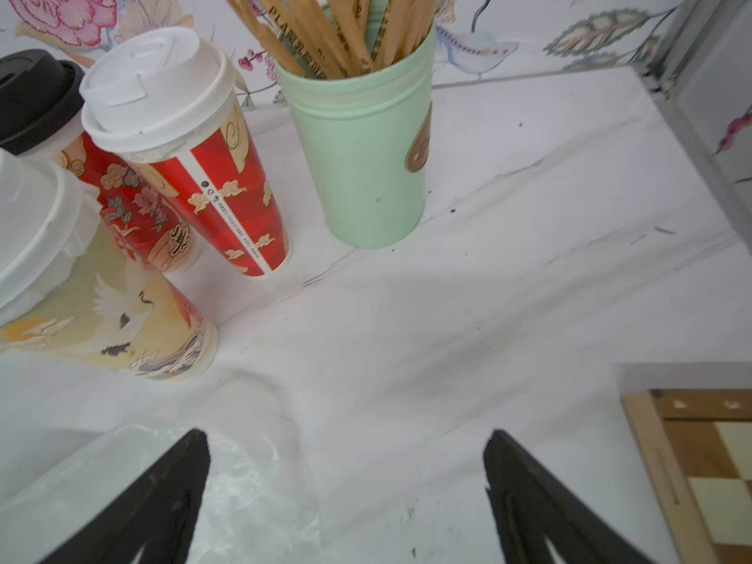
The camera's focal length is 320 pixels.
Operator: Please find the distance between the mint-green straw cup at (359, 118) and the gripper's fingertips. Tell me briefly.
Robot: The mint-green straw cup at (359, 118) is 169 millimeters away.
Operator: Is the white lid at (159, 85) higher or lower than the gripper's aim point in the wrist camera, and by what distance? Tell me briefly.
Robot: Approximately 94 millimeters up.
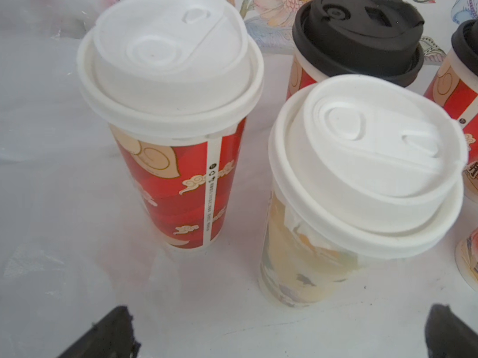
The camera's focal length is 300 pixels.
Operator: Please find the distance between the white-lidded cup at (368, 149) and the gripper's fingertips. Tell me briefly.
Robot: The white-lidded cup at (368, 149) is 67 millimeters away.
